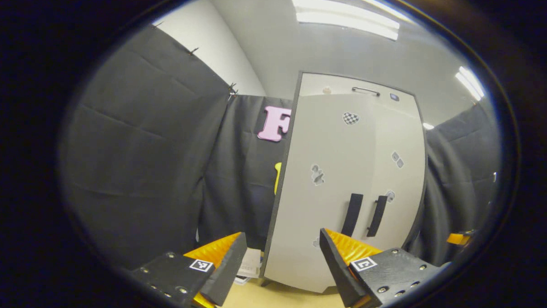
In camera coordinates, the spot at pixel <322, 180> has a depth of 41.2 cm.
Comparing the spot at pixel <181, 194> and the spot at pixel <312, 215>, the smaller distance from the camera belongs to the spot at pixel <312, 215>.
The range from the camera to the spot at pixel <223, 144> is 111.5 cm.
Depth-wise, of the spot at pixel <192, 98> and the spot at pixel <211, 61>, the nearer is the spot at pixel <192, 98>.
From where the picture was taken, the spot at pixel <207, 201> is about 97.4 cm away.
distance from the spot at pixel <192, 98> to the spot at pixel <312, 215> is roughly 107.3 cm
